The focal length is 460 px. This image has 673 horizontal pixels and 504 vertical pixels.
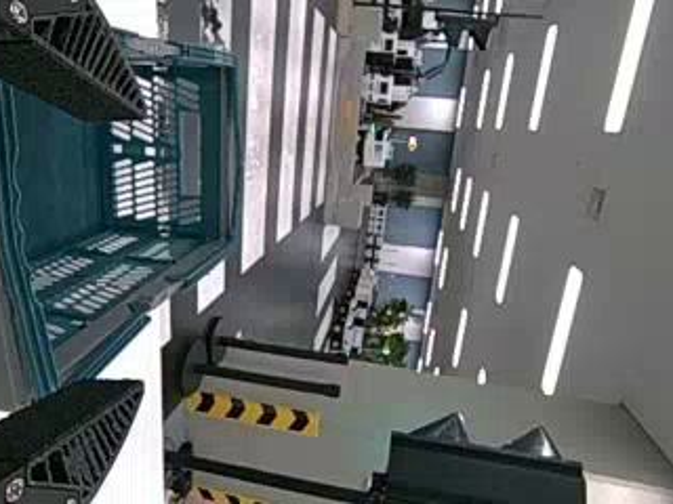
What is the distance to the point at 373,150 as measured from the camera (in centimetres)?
902.7

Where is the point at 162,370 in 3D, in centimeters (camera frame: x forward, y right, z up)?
(231.4, -89.8, -61.5)

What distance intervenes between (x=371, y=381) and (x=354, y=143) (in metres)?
5.519

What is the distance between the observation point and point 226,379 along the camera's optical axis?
2.556 meters

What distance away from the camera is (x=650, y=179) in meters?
3.080

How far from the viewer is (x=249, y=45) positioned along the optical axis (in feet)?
9.493

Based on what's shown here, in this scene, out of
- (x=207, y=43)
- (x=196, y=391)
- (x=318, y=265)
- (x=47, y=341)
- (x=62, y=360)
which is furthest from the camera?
(x=318, y=265)

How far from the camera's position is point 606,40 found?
4.077 metres

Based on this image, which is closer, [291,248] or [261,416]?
[261,416]

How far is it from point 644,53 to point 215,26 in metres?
3.052

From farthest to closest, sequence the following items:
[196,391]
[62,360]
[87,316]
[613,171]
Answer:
[613,171]
[196,391]
[87,316]
[62,360]

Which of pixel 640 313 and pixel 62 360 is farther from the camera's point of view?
pixel 640 313

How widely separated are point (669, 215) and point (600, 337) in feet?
3.525

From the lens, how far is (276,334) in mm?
4770

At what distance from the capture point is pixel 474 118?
10.881 m

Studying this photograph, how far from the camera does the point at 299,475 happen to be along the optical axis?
264.0 cm

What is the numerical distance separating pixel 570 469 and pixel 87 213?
1883 millimetres

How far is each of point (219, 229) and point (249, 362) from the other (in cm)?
284.0

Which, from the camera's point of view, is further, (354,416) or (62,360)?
(354,416)

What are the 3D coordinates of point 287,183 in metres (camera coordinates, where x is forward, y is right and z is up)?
(4.350, -0.478, 0.654)

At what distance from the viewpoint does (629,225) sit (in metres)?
3.282

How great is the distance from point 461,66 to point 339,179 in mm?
5965

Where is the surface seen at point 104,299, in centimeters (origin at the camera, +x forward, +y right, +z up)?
(34.5, -18.0, -3.7)
